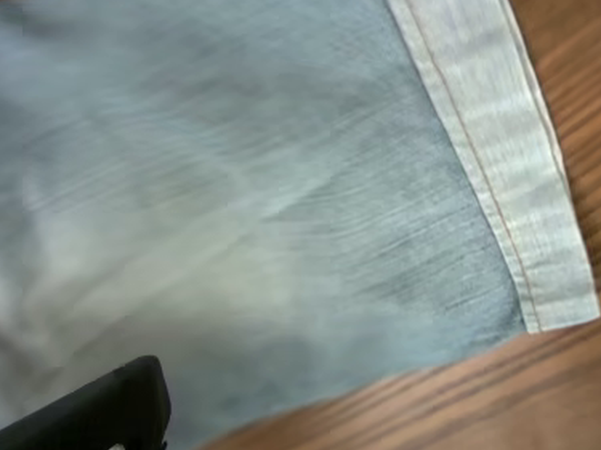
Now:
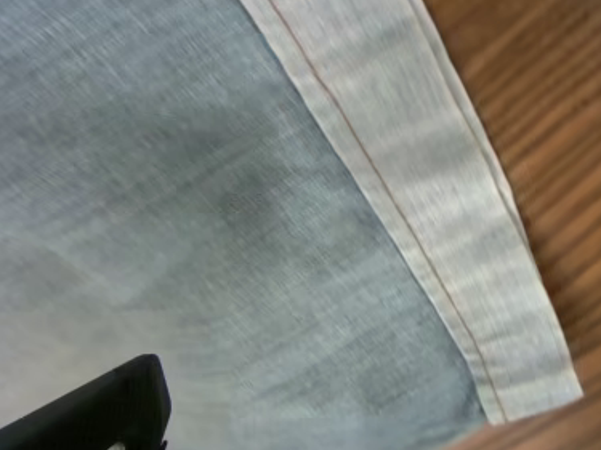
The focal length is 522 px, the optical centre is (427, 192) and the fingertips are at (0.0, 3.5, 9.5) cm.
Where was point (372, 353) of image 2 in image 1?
[446, 268]
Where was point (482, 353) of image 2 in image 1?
[527, 276]
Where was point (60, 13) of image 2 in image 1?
[269, 9]
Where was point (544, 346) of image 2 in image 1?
[574, 275]
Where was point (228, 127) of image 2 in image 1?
[368, 93]
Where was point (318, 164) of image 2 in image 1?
[425, 124]
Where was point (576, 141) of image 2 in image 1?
out of view
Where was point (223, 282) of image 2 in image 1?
[351, 203]
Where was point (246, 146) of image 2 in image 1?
[378, 107]
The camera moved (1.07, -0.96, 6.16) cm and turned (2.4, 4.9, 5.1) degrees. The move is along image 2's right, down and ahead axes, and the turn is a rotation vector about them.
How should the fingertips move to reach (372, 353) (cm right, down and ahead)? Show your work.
In image 1: (446, 268)
Lens distortion: small
With the camera's turn undone = (446, 268) rotated by (-2.4, -4.9, -5.1) degrees = (409, 290)
Shift in y = 290 - 353 = -63 px
Pixels from centre = 290 - 192 = 98 px
Depth = (focal length × move down - pixels from centre × move ahead) / shift = (522 × (-0.96) - 98 × 6.16) / (-63) = (-501.12 - 603.68) / (-63) = -1104.8 / (-63) = 17.5 cm
Right of the camera = (x - centre x) × depth / focal length = (372 - 427) × 17.5 / 522 = -1.8 cm
Down from the camera = (y - centre y) × depth / focal length = (353 - 192) × 17.5 / 522 = 5.4 cm
Offset = (right, down, depth) - fingertips = (-1.8, 5.4, 17.5) - (0.0, 3.5, 9.5) = (-1.8, 1.9, 8.0) cm
Between the fingers? no
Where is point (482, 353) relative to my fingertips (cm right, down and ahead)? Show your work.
In image 1: (527, 276)
Lens distortion: small
With the camera's turn undone = (527, 276) rotated by (-2.4, -4.9, -5.1) degrees = (490, 290)
Shift in y = 290 - 353 = -63 px
Pixels from centre = 290 - 192 = 98 px
Depth = (focal length × move down - pixels from centre × move ahead) / shift = (522 × (-0.96) - 98 × 6.16) / (-63) = (-501.12 - 603.68) / (-63) = -1104.8 / (-63) = 17.5 cm
Right of the camera = (x - centre x) × depth / focal length = (482 - 427) × 17.5 / 522 = 1.8 cm
Down from the camera = (y - centre y) × depth / focal length = (353 - 192) × 17.5 / 522 = 5.4 cm
Offset = (right, down, depth) - fingertips = (1.8, 5.4, 17.5) - (0.0, 3.5, 9.5) = (1.8, 1.9, 8.0) cm
Between the fingers? no
